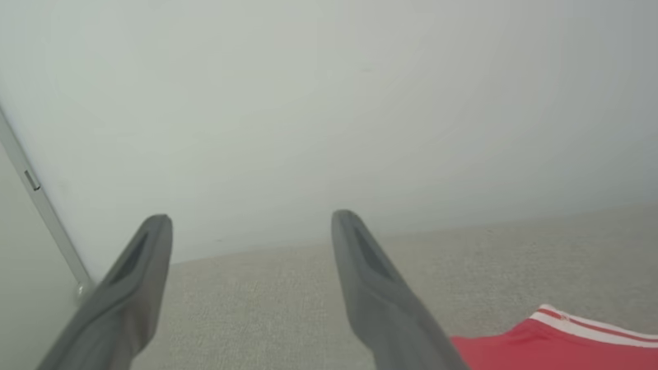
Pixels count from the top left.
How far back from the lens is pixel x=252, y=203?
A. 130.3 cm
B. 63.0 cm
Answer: B. 63.0 cm
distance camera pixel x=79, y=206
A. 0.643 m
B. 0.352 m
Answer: A. 0.643 m
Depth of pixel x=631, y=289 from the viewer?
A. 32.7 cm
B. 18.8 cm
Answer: A. 32.7 cm
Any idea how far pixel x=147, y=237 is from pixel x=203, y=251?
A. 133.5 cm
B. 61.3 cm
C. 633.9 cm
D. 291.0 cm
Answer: B. 61.3 cm
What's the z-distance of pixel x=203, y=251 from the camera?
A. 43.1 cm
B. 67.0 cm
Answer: B. 67.0 cm
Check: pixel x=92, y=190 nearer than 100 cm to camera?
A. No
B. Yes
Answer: B. Yes
